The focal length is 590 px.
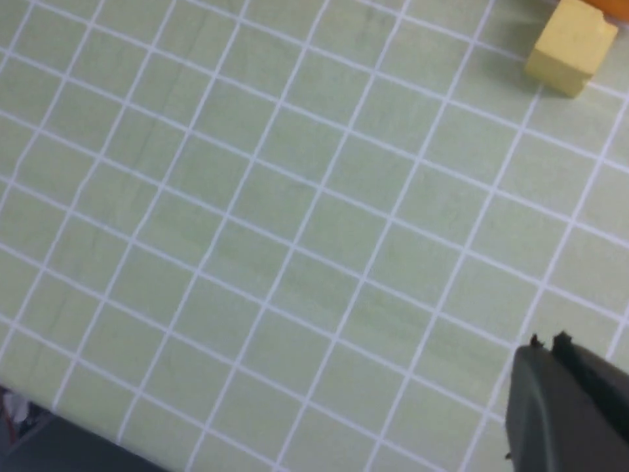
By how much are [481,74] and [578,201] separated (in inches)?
3.71

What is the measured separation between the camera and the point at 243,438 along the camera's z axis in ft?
1.152

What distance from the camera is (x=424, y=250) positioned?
13.79 inches

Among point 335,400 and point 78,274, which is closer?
point 335,400

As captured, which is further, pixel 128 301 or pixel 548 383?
pixel 128 301

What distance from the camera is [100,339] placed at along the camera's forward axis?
1.238 ft

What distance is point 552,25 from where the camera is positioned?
32.3 cm

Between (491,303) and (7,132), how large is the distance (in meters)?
0.341

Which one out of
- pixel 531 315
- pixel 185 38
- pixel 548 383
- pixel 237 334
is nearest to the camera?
pixel 548 383

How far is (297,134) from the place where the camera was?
37.5 centimetres

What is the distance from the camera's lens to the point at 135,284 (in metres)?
0.379

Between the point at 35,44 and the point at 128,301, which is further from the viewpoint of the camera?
the point at 35,44

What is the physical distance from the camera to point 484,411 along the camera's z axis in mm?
330

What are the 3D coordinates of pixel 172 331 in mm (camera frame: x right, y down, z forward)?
(-88, 60, 370)

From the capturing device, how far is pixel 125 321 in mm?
376

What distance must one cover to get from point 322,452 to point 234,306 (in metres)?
0.101

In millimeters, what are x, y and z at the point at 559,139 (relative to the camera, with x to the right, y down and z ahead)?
(141, -55, 346)

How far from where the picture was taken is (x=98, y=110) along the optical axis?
0.404 meters

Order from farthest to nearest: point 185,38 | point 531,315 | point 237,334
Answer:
point 185,38
point 237,334
point 531,315

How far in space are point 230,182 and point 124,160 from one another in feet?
0.245

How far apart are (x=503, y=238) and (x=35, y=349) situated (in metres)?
0.300

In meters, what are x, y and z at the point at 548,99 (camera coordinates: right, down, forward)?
(0.136, -0.079, 0.351)

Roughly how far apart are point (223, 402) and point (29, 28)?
0.967 feet
